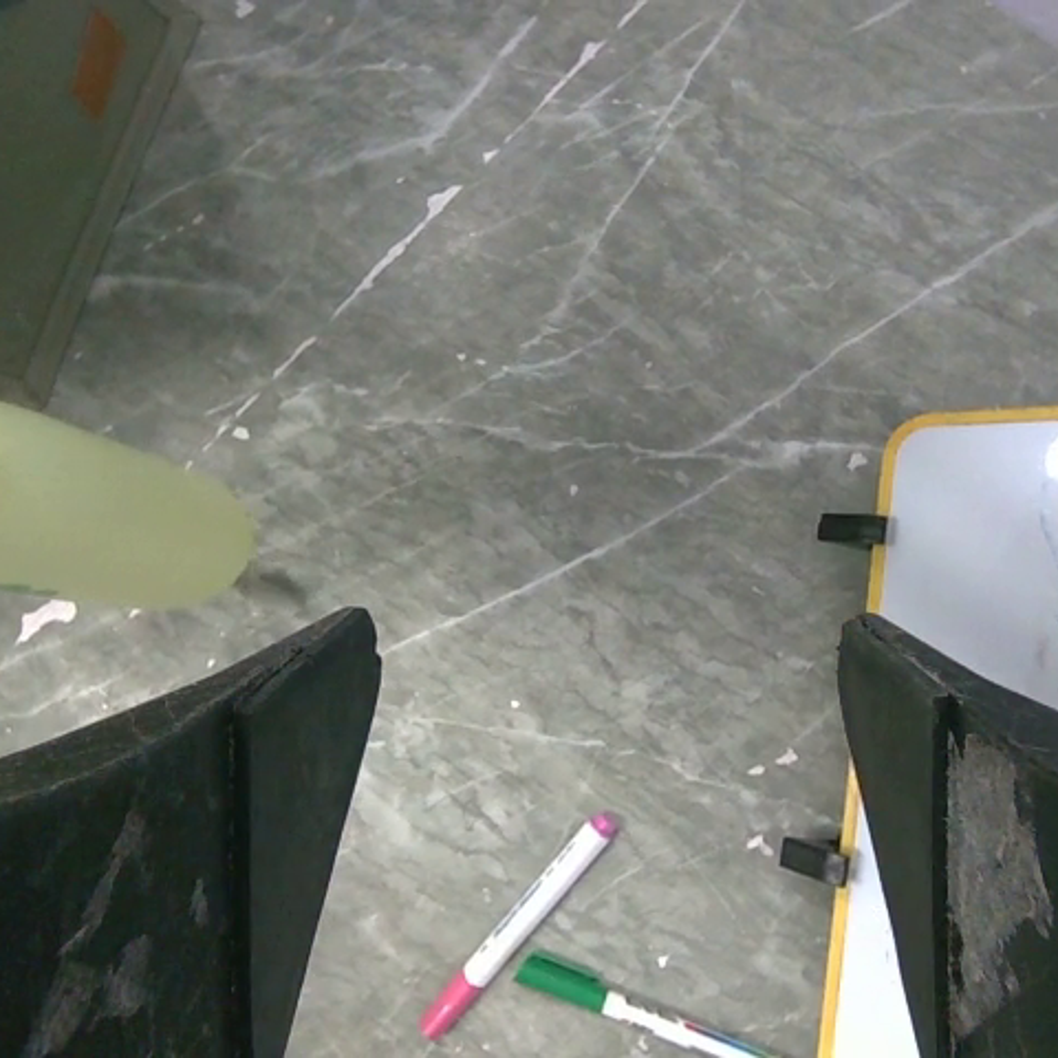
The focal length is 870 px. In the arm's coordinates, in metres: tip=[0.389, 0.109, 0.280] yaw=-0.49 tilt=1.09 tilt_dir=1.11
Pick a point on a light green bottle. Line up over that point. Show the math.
Light green bottle: pixel (34, 505)
Where the gripper would land: (666, 673)
Offset right in the image ≈ -0.191 m
Offset up in the image ≈ 0.044 m
Image right, in the arm's axes = (cos(yaw), sin(yaw)) = (cos(-0.49), sin(-0.49)) = (0.882, -0.471)
Image up, in the arm's axes = (-sin(yaw), cos(yaw)) = (0.471, 0.882)
Move = offset right × image right + offset up × image up = -0.191 × (0.882, -0.471) + 0.044 × (0.471, 0.882) = (-0.148, 0.129) m
Goal = tip + move = (0.389, 0.109) + (-0.148, 0.129) = (0.241, 0.238) m
Length of the move = √((-0.148)² + 0.129²) = 0.196 m
Lined up already (within 0.02 m)? 0.196 ≥ 0.02, so no
